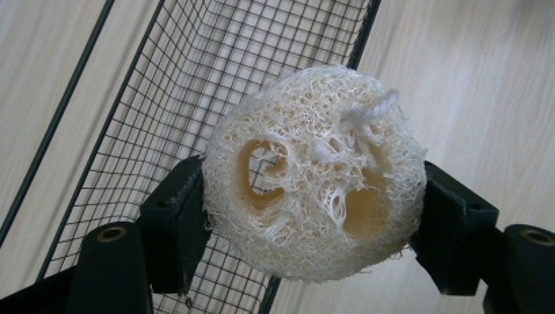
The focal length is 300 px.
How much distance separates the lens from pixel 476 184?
0.872 ft

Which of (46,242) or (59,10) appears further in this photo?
(59,10)

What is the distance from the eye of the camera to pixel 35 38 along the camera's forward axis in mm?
289

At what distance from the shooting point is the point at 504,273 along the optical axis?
6.3 cm

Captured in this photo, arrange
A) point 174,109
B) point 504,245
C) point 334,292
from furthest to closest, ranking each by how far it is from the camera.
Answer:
point 174,109 > point 334,292 > point 504,245

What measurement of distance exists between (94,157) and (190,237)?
16.2 centimetres

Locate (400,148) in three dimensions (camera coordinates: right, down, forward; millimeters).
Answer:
(32, -2, 77)

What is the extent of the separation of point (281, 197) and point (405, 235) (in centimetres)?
3.6

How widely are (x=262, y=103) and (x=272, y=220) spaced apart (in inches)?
1.25

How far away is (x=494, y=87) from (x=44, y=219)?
17.30 inches

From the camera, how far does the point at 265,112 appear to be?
3.08 inches

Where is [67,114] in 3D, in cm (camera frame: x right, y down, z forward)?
(-20.3, -4.1, 28.2)

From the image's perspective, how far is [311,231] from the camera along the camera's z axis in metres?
0.079

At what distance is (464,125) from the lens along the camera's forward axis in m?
0.271

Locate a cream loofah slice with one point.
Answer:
(315,176)

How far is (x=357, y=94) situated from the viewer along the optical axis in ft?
0.255

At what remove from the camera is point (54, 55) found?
287mm

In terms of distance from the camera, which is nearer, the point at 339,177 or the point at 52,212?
the point at 339,177
